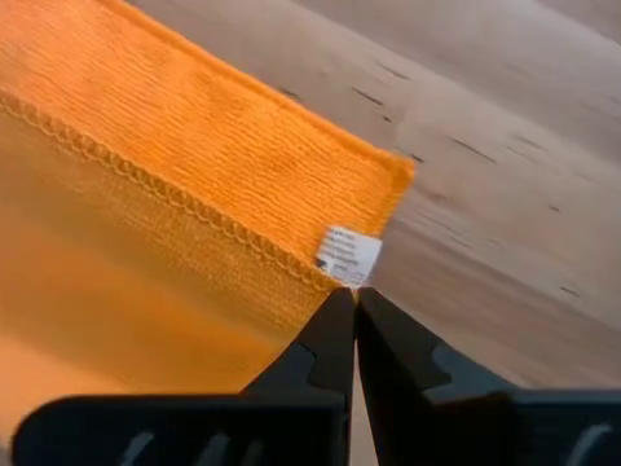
Q1. For this image, determine the depth of pixel 536,263. Roughly is fine.
A1. 16 cm.

Q2. In the actual world, pixel 329,180 is how far from pixel 546,57? Roughly is fine.
A2. 10 cm.

Q3. Estimate the distance from the camera to pixel 573,346. Roughly is fine.
A3. 17 cm.

Q4. What's the distance from my viewpoint to pixel 35,69? Roughly is fine.
A4. 16 cm.

